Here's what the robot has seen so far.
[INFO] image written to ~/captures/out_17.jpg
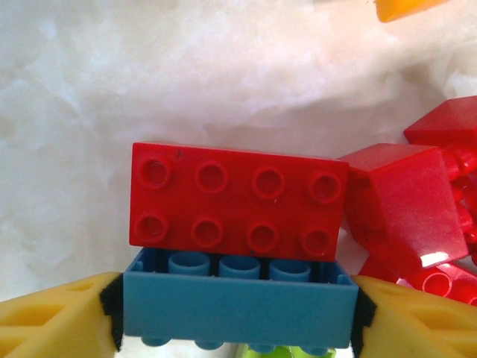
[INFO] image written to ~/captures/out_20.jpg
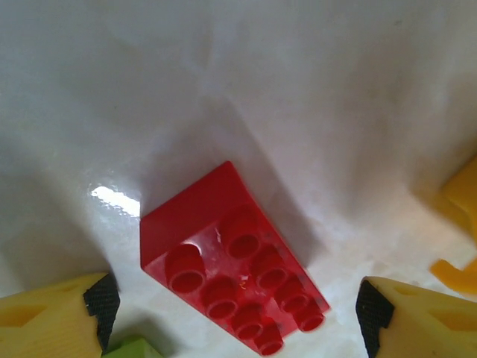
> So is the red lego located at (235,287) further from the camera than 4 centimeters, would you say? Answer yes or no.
Yes.
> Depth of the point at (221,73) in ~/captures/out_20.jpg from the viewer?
7 centimeters or so.
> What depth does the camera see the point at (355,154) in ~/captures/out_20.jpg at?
That's 9 centimeters.
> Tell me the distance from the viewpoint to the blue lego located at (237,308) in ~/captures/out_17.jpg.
About 8 centimeters from the camera.
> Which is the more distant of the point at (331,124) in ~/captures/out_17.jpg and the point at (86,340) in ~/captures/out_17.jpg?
The point at (331,124) in ~/captures/out_17.jpg is more distant.
